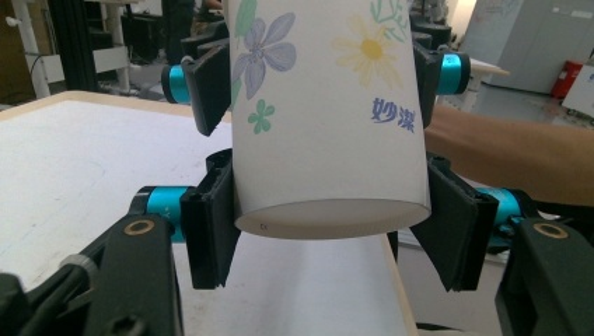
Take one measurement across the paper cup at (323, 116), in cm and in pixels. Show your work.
Real size ≈ 4.4 cm
Edge pixels: (232, 121), (420, 112)
Size in the image = √((420 − 232)² + (121 − 112)²) = 188 px
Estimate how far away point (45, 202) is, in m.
0.280
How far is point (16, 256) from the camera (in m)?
0.223
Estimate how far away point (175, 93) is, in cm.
11.7
